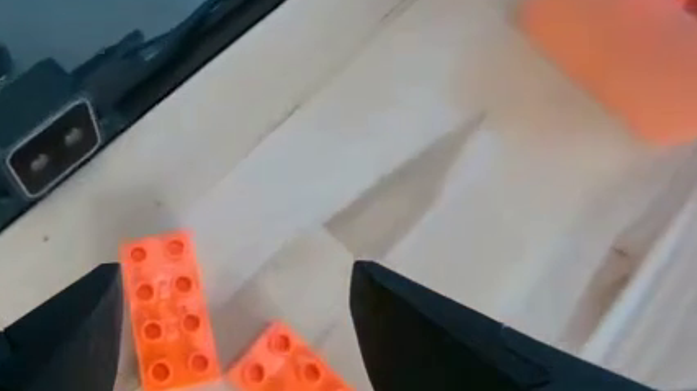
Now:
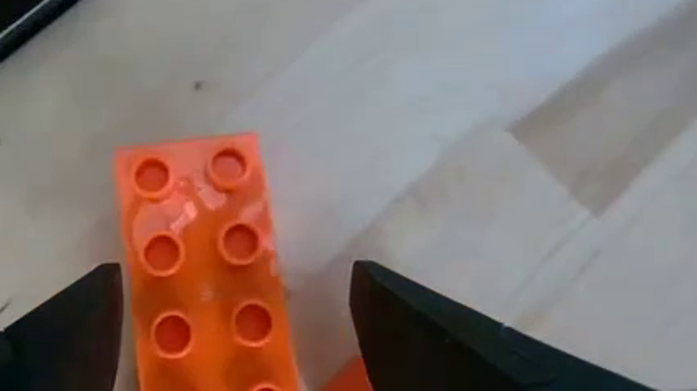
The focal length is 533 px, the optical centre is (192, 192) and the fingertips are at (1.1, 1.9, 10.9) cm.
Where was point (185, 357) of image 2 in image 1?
[159, 342]
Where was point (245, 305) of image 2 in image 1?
[187, 315]
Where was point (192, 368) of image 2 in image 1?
[163, 347]
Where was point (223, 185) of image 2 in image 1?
[173, 258]
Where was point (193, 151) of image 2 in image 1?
[157, 241]
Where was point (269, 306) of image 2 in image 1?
[198, 315]
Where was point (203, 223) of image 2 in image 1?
[164, 278]
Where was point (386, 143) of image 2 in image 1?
[257, 235]
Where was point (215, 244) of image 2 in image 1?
[171, 288]
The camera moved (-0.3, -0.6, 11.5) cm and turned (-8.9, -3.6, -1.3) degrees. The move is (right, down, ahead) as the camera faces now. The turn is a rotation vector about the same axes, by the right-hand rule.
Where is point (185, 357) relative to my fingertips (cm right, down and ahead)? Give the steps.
Match in image 1: (159, 342)
Lens distortion: small
Without the rotation = (159, 342) rotated by (8.9, 3.6, 1.3) degrees = (191, 255)
Disparity in y = 255 - 357 = -102 px
Pixels from centre = 255 - 192 = 63 px
Depth = (focal length × move down - pixels from centre × move ahead) / disparity = (533 × (-0.6) - 63 × 11.5) / (-102) = (-319.8 - 724.5) / (-102) = -1044.3 / (-102) = 10.2 cm
Right of the camera = (x - centre x) × depth / focal length = (185 - 192) × 10.2 / 533 = -0.1 cm
Down from the camera = (y - centre y) × depth / focal length = (357 - 192) × 10.2 / 533 = 3.2 cm
From the fingertips = (right, down, depth) - fingertips = (-0.1, 3.2, 10.2) - (1.1, 1.9, 10.9) = (-1.2, 1.3, -0.7) cm
Between the fingers? yes
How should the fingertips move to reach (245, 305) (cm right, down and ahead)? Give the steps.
Match in image 1: (187, 315)
Lens distortion: small
Without the rotation = (187, 315) rotated by (8.9, 3.6, 1.3) degrees = (219, 230)
Disparity in y = 230 - 305 = -75 px
Pixels from centre = 230 - 192 = 38 px
Depth = (focal length × move down - pixels from centre × move ahead) / disparity = (533 × (-0.6) - 38 × 11.5) / (-75) = (-319.8 - 437) / (-75) = -756.8 / (-75) = 10.1 cm
Right of the camera = (x - centre x) × depth / focal length = (245 - 192) × 10.1 / 533 = 1.0 cm
Down from the camera = (y - centre y) × depth / focal length = (305 - 192) × 10.1 / 533 = 2.1 cm
From the fingertips = (right, down, depth) - fingertips = (1.0, 2.1, 10.1) - (1.1, 1.9, 10.9) = (-0.1, 0.2, -0.8) cm
Between the fingers? yes
